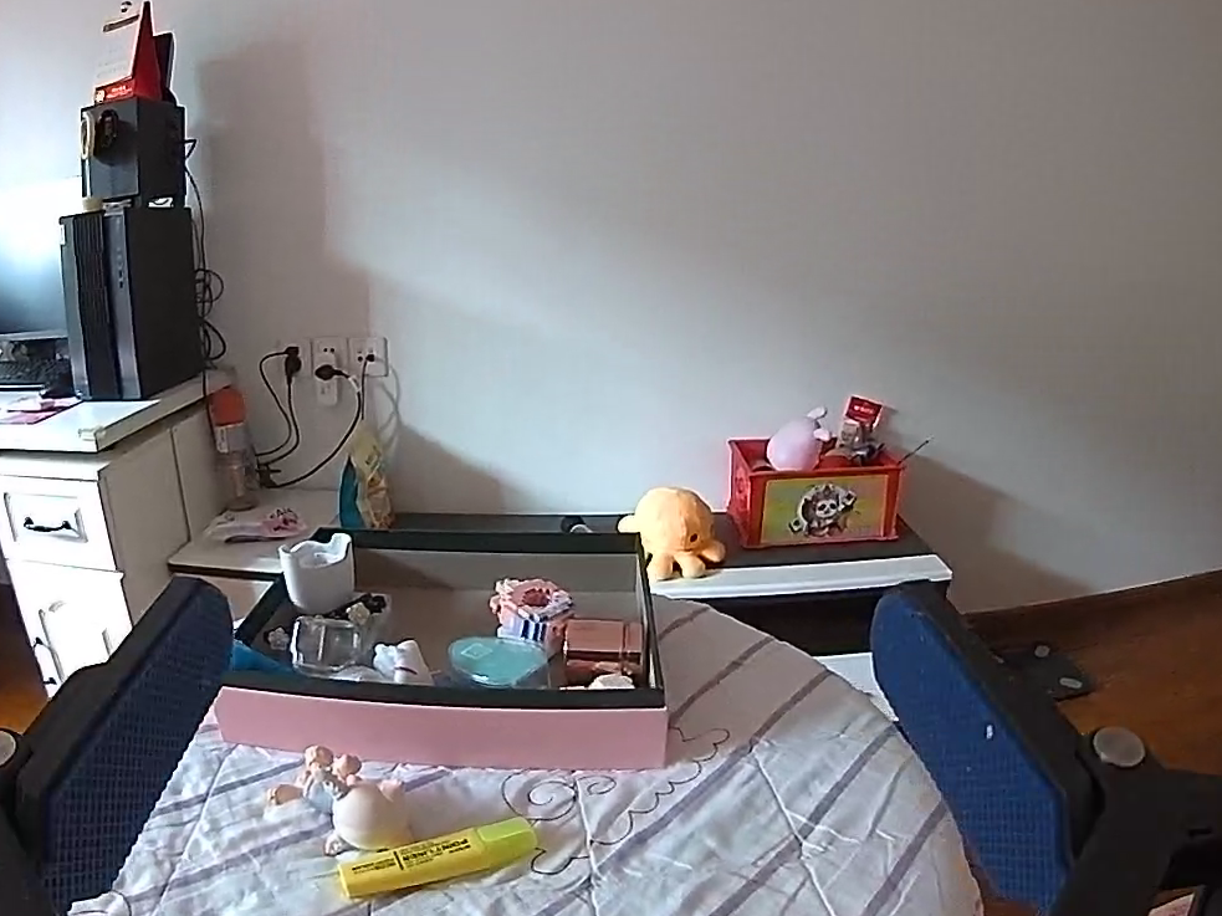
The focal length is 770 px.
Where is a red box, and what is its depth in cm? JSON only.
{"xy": [840, 503], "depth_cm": 141.1}
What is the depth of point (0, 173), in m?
1.596
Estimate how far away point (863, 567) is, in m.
1.316
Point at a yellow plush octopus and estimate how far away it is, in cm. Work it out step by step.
Pixel: (674, 526)
Opposite edges: (647, 492), (702, 576)
Apparent size = sqrt((702 - 647)**2 + (576 - 492)**2) = 100 px
Physical size ~ 18.3 cm
Distance = focal length * physical size / apparent size = 770 * 18.3 / 100 = 140.9 cm
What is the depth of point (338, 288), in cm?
160.0
